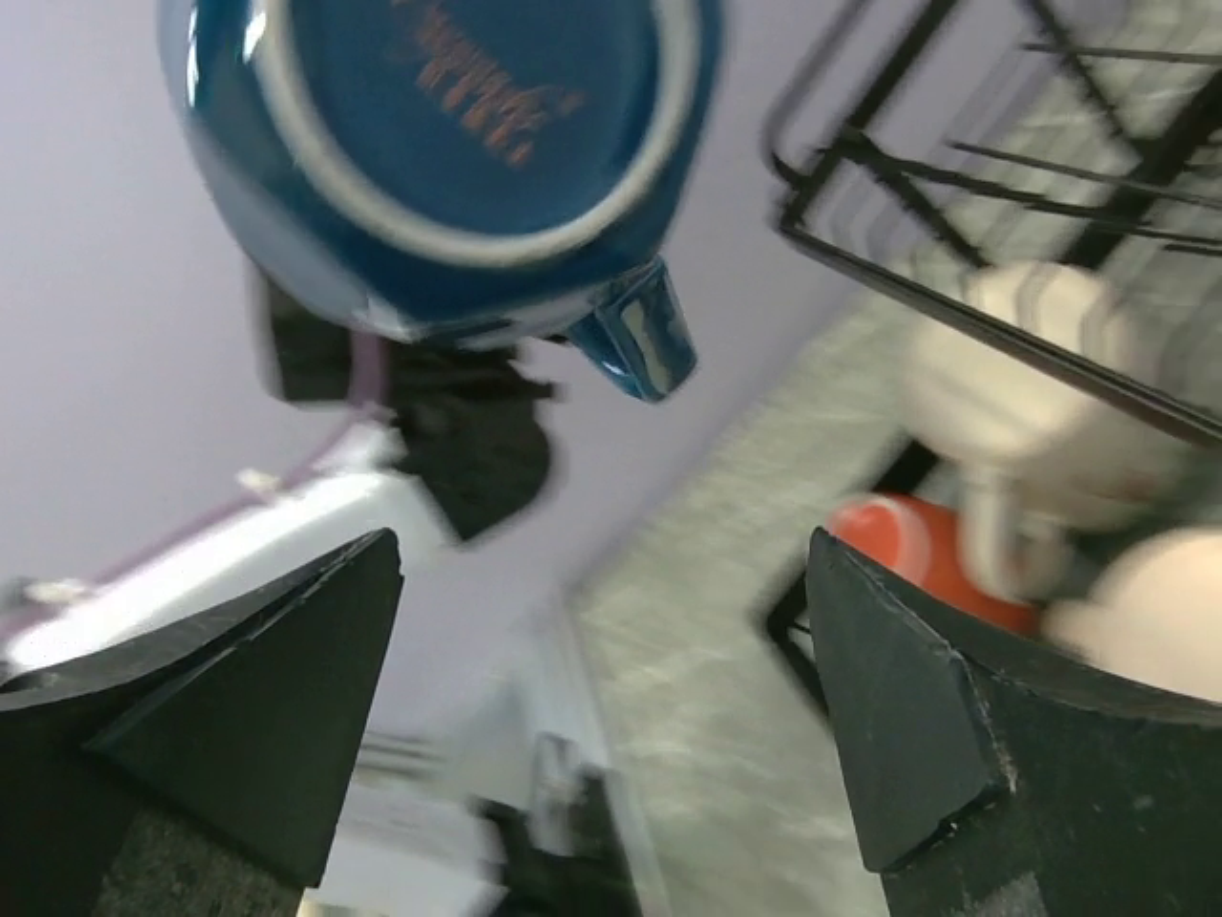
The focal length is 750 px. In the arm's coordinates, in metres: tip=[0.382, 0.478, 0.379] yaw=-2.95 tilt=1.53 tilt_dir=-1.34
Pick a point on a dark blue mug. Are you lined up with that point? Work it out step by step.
Dark blue mug: pixel (455, 172)
Spot straight below the gripper: (1202, 809)
Offset right in the picture ≈ 0.048 m, ignoring height (the point only appears left of the landing spot because of the viewpoint)
Offset up in the picture ≈ 0.008 m
Picture right, in the arm's axes = (cos(yaw), sin(yaw)) = (cos(-2.95), sin(-2.95)) = (-0.982, -0.190)
Picture up, in the arm's axes = (-sin(yaw), cos(yaw)) = (0.190, -0.982)
Move = offset right × picture right + offset up × picture up = 0.048 × (-0.982, -0.190) + 0.008 × (0.190, -0.982) = (-0.046, -0.017) m
Goal = tip + move = (0.382, 0.478) + (-0.046, -0.017) = (0.336, 0.461) m
Distance to move = √((-0.046)² + (-0.017)²) = 0.049 m
Lined up (within 0.02 m)? 0.049 ≥ 0.02, so no
